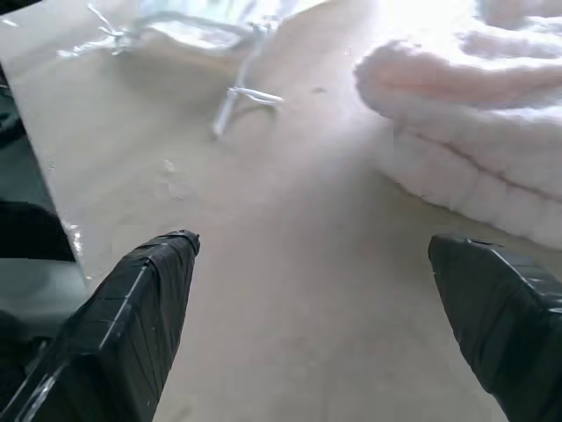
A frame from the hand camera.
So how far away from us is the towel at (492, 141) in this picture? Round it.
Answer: It's roughly 5 inches from the lens.
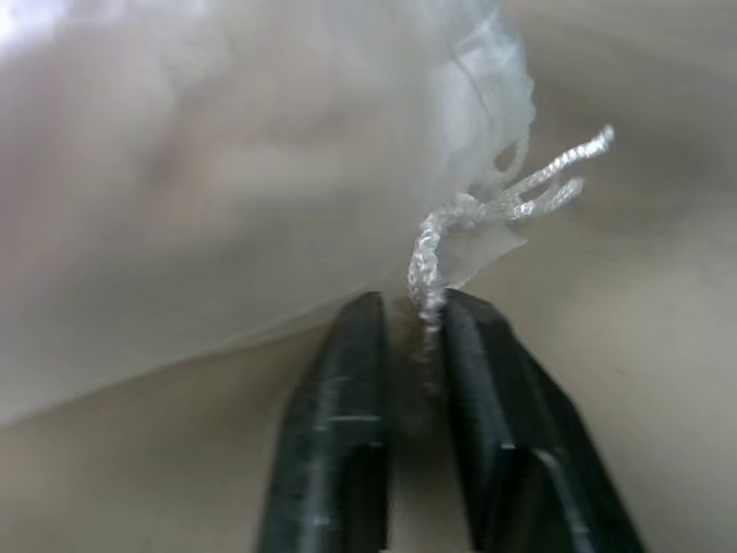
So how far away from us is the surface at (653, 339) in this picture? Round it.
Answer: It's roughly 4 inches from the lens.
